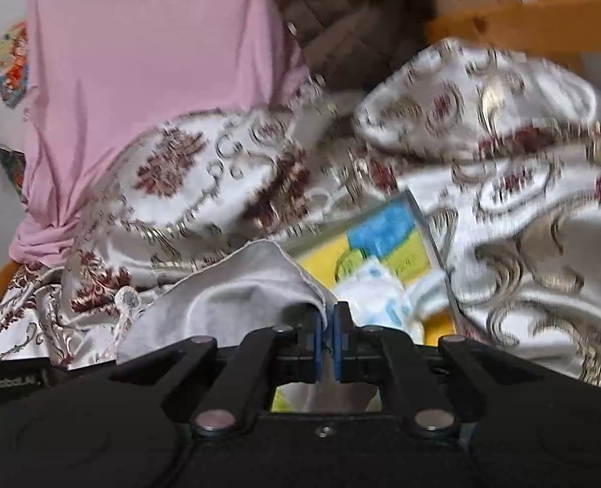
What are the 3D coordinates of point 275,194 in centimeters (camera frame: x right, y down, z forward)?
(-4.2, -8.1, 60.2)

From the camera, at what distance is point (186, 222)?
0.60m

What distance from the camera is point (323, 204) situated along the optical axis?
585 mm

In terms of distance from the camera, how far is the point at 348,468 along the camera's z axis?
0.161 ft

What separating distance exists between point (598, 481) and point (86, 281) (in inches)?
29.35

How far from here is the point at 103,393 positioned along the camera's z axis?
6.2 centimetres

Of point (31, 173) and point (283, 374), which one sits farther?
point (31, 173)

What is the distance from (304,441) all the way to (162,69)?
1.06 m

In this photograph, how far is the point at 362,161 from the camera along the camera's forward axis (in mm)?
592

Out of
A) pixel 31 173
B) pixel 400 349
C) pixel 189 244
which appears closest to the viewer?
pixel 400 349

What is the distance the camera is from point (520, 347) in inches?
7.41

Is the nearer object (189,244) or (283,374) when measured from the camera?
(283,374)

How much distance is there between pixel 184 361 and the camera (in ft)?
0.26

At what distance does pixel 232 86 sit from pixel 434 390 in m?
1.00

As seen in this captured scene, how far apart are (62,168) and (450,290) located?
1.04m

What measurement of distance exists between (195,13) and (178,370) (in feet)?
3.50

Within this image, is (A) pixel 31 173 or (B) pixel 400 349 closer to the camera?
(B) pixel 400 349

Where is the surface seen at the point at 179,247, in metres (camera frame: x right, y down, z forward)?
(-0.200, 0.007, 0.587)

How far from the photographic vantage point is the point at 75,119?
0.91 m

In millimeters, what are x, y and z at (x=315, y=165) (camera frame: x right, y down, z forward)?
(25, -133, 617)

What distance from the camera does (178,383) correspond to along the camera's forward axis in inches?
2.72

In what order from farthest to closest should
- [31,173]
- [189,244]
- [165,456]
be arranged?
1. [31,173]
2. [189,244]
3. [165,456]
